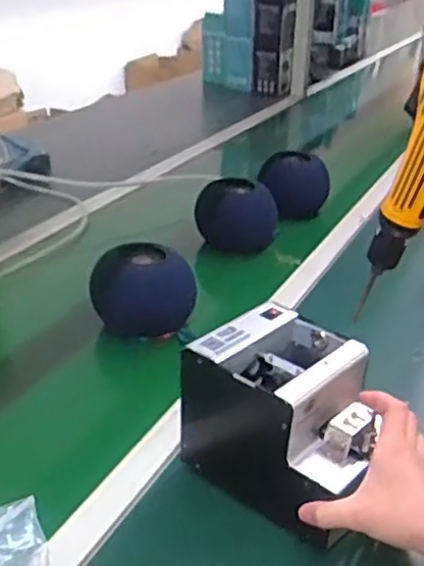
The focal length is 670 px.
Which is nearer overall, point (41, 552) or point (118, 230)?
point (41, 552)

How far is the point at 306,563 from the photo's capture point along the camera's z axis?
1.812 ft

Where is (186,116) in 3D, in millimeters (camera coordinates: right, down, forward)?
(-68, -497, 2296)

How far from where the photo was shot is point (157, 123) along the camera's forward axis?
2.338 metres

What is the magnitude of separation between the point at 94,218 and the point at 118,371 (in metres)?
0.413

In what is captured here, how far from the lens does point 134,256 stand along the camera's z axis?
0.913m

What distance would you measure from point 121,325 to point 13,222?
1.374ft

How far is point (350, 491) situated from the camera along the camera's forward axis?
535mm

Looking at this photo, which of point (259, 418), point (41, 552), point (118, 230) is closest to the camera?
point (41, 552)

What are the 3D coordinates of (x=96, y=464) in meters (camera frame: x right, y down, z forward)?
(-0.132, 0.209, 0.760)

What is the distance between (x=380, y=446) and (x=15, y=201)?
0.931 meters

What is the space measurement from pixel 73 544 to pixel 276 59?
1.736 m

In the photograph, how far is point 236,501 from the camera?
1.976ft

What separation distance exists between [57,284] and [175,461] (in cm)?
61.0

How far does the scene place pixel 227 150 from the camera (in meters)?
2.244

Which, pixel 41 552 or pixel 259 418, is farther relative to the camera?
pixel 259 418

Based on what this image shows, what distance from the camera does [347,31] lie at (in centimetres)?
260.2

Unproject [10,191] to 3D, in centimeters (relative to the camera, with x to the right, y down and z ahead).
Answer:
(-35.4, -14.9, 132.1)

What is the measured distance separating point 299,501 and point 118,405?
13.15 inches

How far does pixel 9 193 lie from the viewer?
4.313 feet

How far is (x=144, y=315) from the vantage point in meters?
0.912

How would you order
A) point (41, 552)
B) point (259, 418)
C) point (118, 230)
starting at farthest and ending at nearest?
point (118, 230) > point (259, 418) > point (41, 552)
